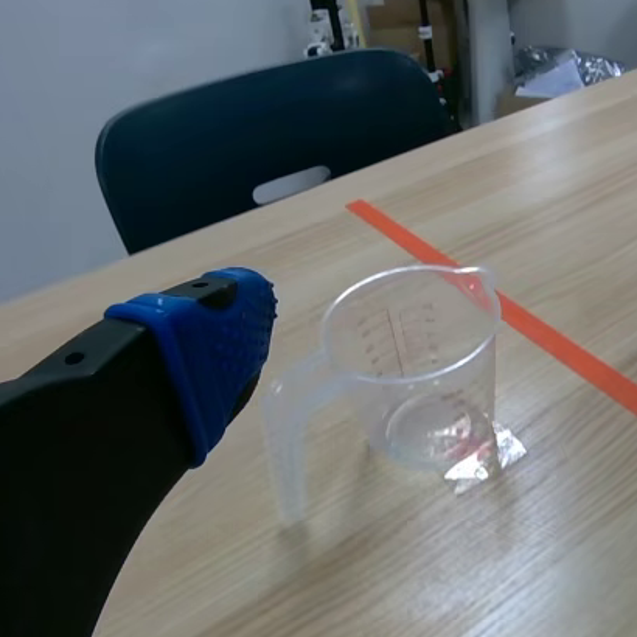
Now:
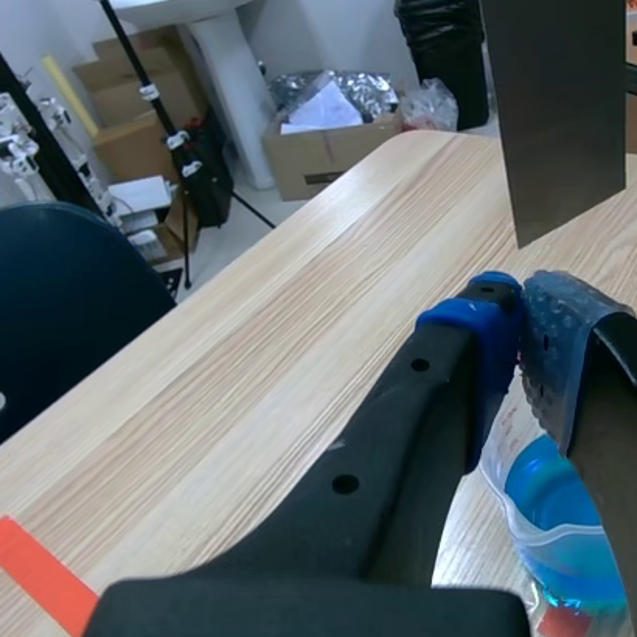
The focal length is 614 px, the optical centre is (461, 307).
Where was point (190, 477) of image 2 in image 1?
[473, 203]
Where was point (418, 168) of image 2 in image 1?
out of view
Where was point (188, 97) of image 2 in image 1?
[446, 49]
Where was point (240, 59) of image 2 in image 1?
[498, 25]
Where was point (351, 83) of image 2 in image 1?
[589, 64]
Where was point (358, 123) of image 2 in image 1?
hidden
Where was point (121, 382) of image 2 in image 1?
[430, 158]
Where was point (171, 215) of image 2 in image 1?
hidden
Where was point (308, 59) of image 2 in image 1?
[555, 38]
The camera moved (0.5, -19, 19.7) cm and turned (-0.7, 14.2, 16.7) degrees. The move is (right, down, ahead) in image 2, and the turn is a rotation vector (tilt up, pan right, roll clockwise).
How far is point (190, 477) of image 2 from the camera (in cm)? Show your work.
Same point in image 1: (473, 203)
Lens distortion: small
Corrected for the turn = (473, 203) rotated by (0.7, -14.2, -16.7) degrees = (287, 215)
Shift in y = 215 - 477 = -262 px
Pixels from centre = 215 - 307 = -92 px
Depth = (focal length * move down - pixels from centre * move ahead) / shift = (614 * (-19) - (-92) * 19.7) / (-262) = (-11666 - (-1812.4)) / (-262) = -9853.6 / (-262) = 37.6 cm
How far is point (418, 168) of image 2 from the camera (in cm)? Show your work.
Same point in image 1: out of view, so can't triangulate
Estimated depth ≈ 63.1 cm
